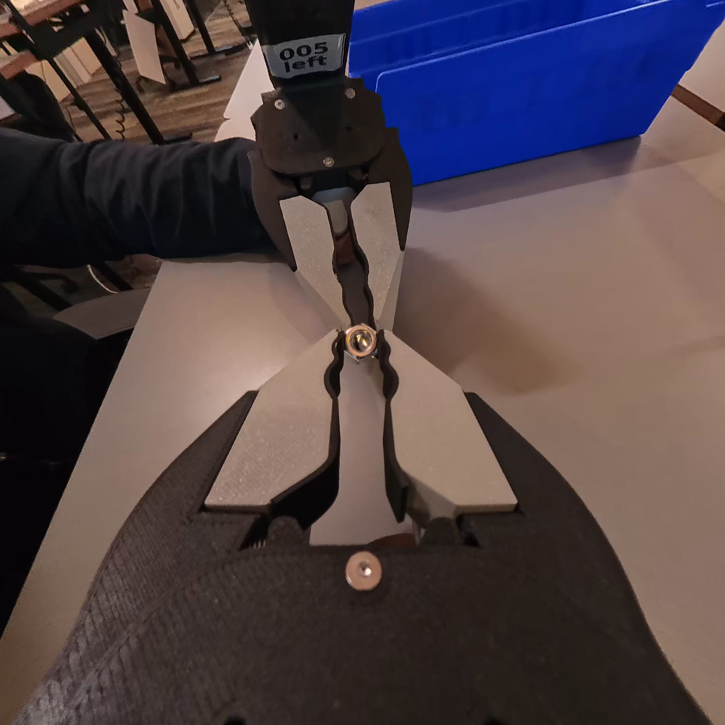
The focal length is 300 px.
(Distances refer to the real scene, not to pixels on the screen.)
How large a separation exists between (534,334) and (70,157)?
434mm

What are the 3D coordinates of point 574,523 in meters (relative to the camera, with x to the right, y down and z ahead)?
(0.042, 0.032, 0.061)

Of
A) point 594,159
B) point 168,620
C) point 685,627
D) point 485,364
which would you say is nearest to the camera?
point 168,620

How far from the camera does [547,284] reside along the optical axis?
9.34 inches

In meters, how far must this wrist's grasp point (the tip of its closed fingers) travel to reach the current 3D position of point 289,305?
0.137

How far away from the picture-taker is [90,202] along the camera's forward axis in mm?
292

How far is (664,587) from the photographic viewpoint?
13.9 centimetres

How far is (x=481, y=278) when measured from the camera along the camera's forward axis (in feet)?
0.823

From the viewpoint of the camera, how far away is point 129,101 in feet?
7.193

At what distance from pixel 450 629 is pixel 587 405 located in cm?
18.9

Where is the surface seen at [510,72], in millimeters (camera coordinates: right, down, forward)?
(120, -236, 247)

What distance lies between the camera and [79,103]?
1.431 m

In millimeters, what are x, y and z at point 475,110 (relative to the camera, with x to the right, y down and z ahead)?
(100, -223, 270)

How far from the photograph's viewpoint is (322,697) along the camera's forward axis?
1.49 inches

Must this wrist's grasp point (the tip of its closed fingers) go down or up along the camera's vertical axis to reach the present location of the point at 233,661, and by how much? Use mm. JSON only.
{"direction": "down", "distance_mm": 54}

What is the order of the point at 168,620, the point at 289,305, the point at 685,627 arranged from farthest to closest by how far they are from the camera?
the point at 289,305 → the point at 685,627 → the point at 168,620

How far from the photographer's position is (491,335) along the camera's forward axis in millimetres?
222

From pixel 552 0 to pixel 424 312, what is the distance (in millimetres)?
437

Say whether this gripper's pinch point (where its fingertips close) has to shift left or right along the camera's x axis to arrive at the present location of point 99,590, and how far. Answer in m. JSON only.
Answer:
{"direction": "left", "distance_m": 0.043}

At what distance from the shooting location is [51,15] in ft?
4.491

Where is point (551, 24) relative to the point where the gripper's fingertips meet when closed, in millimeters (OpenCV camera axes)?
(231, -399, 219)

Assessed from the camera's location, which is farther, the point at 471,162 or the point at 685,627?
the point at 471,162

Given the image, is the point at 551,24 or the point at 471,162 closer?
the point at 471,162

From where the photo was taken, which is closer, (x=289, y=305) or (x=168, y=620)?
(x=168, y=620)

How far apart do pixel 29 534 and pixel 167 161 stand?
0.338 metres

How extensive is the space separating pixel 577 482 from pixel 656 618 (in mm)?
58

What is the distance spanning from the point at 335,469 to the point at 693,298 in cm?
28.2
